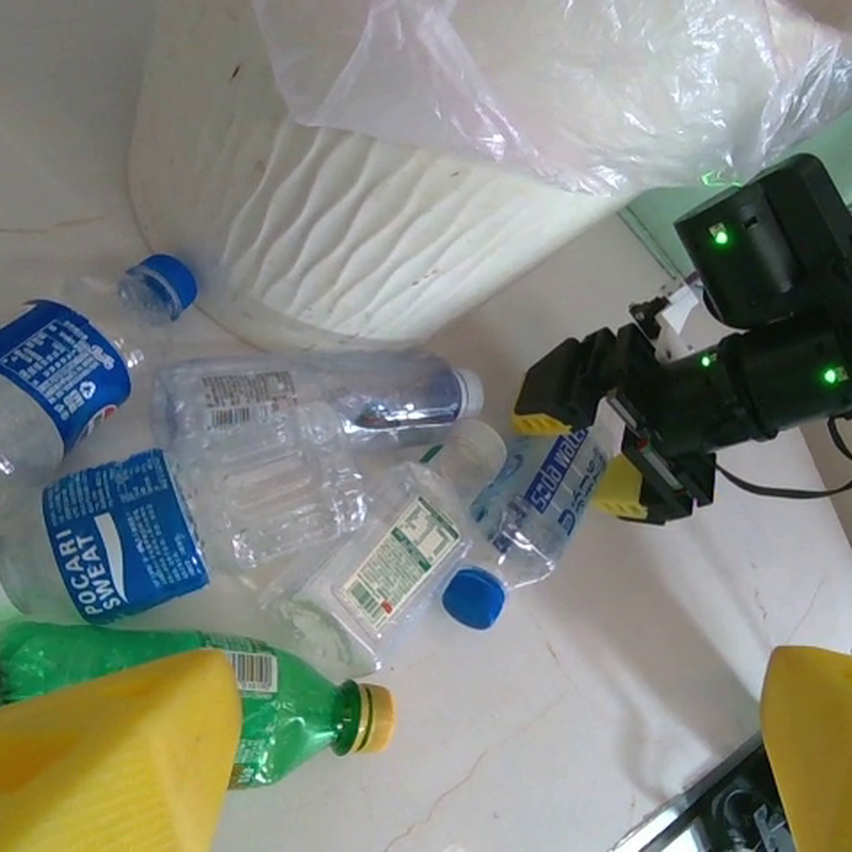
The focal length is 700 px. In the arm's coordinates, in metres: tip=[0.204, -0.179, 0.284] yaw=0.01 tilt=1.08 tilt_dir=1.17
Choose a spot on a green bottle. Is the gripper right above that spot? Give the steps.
Green bottle: at (281, 709)
Going straight down, the gripper lands at: (108, 762)
Gap right in the image ≈ 0.049 m
Gap up in the image ≈ 0.019 m
Image right, in the arm's axes = (cos(yaw), sin(yaw)) = (cos(0.01), sin(0.01)) = (1.000, 0.010)
Image up, in the arm's axes = (-sin(yaw), cos(yaw)) = (-0.010, 1.000)
Move = gap right × image right + gap up × image up = 0.049 × (1.000, 0.010) + 0.019 × (-0.010, 1.000) = (0.049, 0.019) m
Target = tip + move = (0.204, -0.179) + (0.049, 0.019) = (0.253, -0.160) m
Distance to move = √(0.049² + 0.019²) = 0.053 m
Lined up (within 0.02 m)? 0.053 ≥ 0.02, so no
